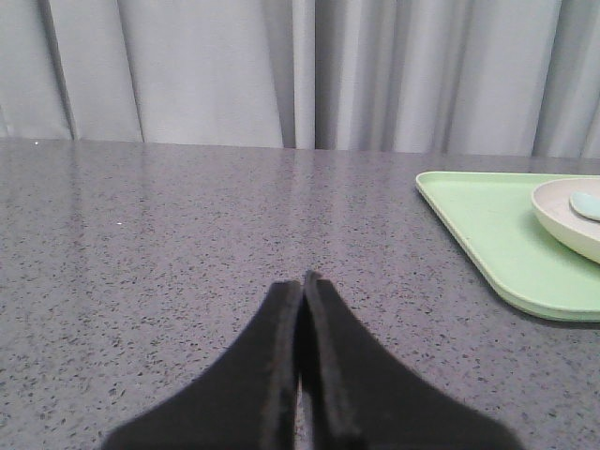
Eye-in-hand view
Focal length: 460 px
- I want to know how far the spot at <457, 70> is from the camera.
- 25.4 inches
- Quick one: the tray at pixel <487, 234> nearer the lens than the spot at <309, 20>?
- yes
- How far from the spot at <413, 136> is the tray at pixel <487, 234>?
- 11.4 inches
- Which sits in front relative to the camera, the spot at <413, 136> or the spot at <5, 322>?
- the spot at <5, 322>
- Quick one: depth of the spot at <523, 347>?
- 10.0 inches
- Find which of the spot at <332, 128> and the spot at <410, 346> lies farther from the camera.
- the spot at <332, 128>
